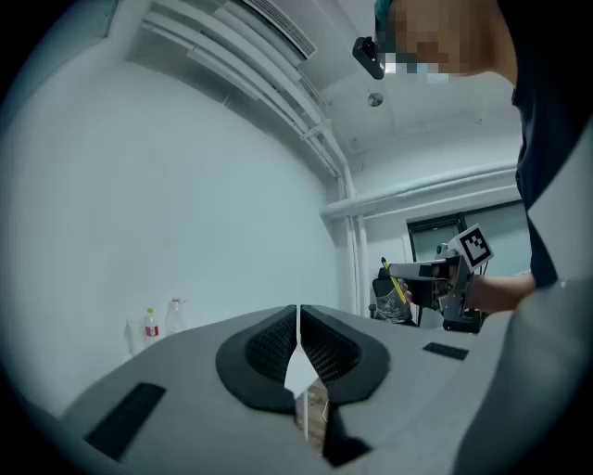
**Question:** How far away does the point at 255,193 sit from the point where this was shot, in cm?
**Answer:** approx. 116.5 cm

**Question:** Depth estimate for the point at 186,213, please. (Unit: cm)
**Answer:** approx. 69.7 cm

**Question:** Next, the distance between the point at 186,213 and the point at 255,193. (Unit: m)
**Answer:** approx. 0.601 m

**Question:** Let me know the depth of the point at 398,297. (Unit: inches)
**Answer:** approx. 61.9 in

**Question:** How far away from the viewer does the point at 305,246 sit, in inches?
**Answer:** approx. 64.2 in

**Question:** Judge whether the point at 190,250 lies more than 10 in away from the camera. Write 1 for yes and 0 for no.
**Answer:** 1

